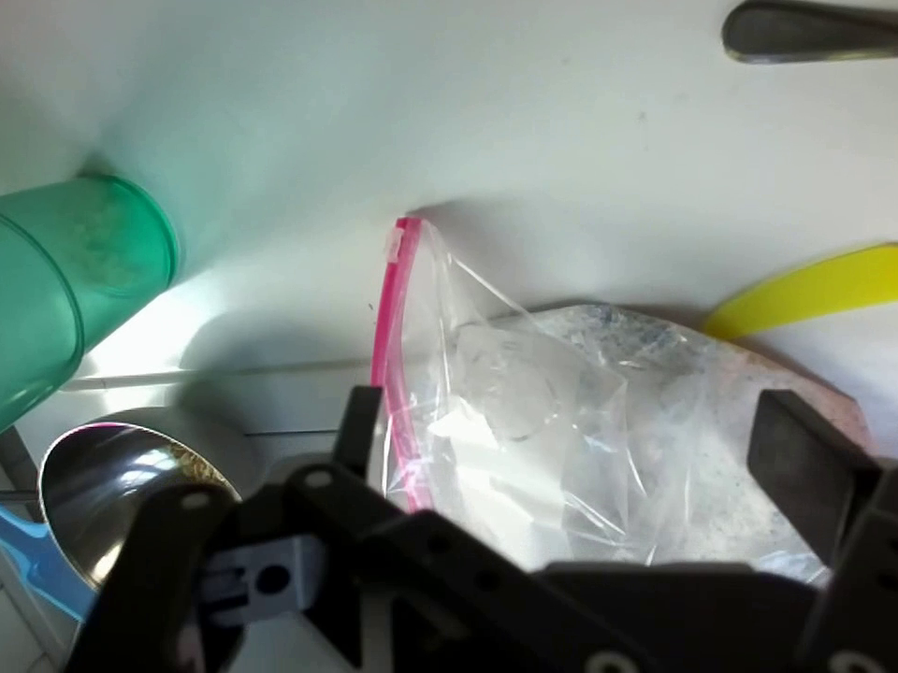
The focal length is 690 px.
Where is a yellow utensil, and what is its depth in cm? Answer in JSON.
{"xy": [878, 281], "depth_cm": 25.9}
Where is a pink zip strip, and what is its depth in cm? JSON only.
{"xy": [392, 309], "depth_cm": 29.1}
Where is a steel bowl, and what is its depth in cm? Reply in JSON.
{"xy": [104, 495], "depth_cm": 35.1}
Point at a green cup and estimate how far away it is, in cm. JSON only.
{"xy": [19, 290], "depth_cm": 23.7}
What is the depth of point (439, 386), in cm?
31.7
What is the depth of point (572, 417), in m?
0.244
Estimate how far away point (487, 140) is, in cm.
27.1
